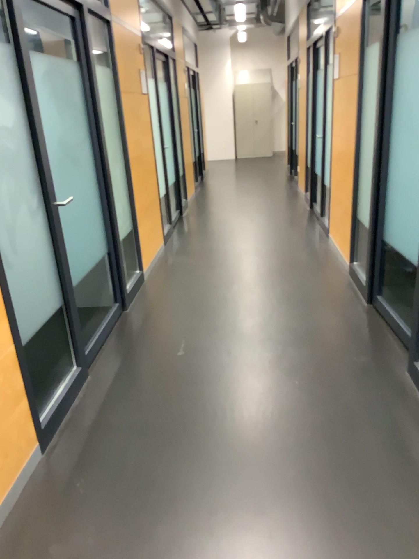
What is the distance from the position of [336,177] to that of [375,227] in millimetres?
1135

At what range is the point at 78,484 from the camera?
6.20ft

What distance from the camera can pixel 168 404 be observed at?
238 cm

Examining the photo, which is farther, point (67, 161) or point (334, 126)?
point (334, 126)

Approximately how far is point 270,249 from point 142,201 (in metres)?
1.43

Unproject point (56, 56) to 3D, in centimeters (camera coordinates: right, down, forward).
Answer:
(-99, -141, 299)

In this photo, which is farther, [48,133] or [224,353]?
[224,353]

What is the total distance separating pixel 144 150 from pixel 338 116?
172 centimetres

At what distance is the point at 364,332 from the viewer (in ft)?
9.82

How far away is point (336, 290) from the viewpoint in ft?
11.9

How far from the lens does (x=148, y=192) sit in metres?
4.34

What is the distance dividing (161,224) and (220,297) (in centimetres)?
163

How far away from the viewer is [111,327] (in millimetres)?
3232

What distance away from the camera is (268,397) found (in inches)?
93.6

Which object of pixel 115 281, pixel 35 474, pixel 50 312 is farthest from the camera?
pixel 115 281

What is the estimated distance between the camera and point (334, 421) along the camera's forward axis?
2.16m

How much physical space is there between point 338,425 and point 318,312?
4.09ft

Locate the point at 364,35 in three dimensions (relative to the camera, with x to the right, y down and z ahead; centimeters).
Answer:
(112, -172, 330)

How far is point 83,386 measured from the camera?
2.56 metres

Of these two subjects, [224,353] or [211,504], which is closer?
[211,504]

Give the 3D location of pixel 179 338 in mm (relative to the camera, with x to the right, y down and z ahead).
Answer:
(-197, 433, 3047)

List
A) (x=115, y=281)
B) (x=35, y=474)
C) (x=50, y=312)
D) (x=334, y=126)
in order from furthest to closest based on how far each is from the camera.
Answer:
(x=334, y=126) → (x=115, y=281) → (x=50, y=312) → (x=35, y=474)

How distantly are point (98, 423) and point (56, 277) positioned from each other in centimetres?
77
